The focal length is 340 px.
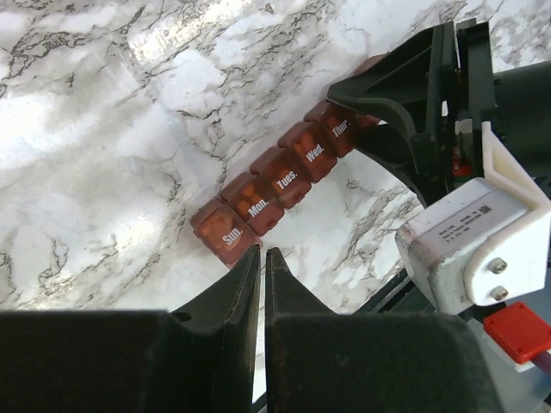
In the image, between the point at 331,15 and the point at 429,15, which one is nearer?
the point at 331,15

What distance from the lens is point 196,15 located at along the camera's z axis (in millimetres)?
205

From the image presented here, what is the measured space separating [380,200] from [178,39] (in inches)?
8.55

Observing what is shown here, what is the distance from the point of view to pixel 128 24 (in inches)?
7.47

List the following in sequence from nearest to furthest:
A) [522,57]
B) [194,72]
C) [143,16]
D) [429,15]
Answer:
[143,16]
[194,72]
[429,15]
[522,57]

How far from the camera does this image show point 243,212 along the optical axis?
0.225 meters

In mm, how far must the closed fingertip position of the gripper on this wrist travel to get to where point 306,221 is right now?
138

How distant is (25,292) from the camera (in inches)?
7.76

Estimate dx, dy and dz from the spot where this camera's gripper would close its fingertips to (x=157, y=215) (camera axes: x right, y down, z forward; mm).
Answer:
(-74, -15, 74)

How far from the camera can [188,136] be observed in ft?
0.723

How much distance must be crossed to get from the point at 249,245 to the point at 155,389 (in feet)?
0.657

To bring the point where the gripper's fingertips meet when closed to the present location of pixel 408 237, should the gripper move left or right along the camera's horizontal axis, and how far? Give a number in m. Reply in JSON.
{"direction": "right", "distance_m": 0.054}

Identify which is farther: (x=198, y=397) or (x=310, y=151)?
(x=310, y=151)

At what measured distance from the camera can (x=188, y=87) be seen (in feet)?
0.700

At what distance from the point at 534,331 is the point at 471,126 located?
0.279 feet

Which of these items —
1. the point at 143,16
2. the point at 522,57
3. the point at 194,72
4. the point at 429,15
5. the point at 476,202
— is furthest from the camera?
the point at 522,57

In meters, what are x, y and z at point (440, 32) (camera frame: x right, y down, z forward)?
(0.091, -0.100, 0.186)

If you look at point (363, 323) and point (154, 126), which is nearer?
point (363, 323)

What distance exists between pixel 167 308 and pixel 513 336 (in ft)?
0.677

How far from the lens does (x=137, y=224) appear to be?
0.219 metres

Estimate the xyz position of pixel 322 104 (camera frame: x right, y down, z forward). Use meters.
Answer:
(0.033, -0.078, 0.247)

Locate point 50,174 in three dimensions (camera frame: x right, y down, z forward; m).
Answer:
(-0.129, -0.021, 0.189)

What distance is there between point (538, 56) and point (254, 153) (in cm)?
37.3

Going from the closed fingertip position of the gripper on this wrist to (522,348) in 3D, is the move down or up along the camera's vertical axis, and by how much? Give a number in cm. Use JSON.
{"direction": "down", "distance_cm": 3.2}

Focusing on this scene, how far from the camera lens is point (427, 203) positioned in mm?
200

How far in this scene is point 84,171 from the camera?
7.75 inches

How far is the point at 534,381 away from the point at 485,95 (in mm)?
707
